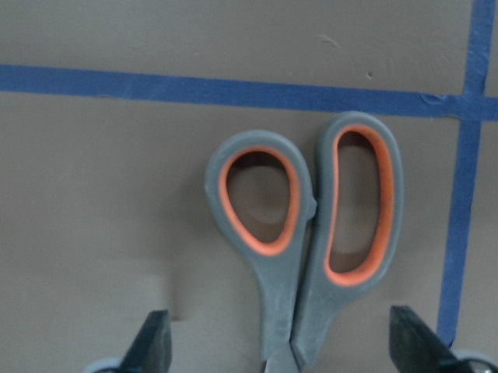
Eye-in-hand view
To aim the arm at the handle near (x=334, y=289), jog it 2.2 cm to the right and 1.9 cm up.
